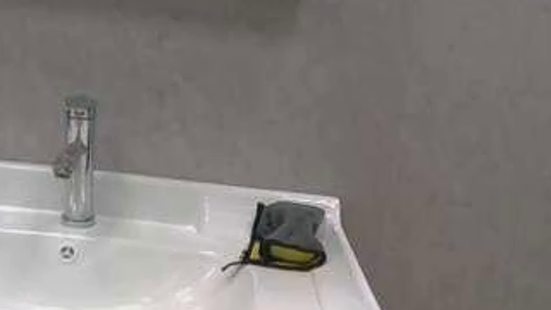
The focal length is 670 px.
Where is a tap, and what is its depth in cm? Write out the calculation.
Location: (74, 164)
Endpoints: (73, 226), (75, 95)
Size in the image = sqrt((75 - 73)**2 + (226 - 95)**2) = 131 px
Physical size ~ 19.8 cm
Depth = focal length * physical size / size in the image = 670 * 19.8 / 131 = 101.3 cm
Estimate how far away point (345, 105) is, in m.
1.073
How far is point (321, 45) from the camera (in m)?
1.040
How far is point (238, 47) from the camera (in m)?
1.029
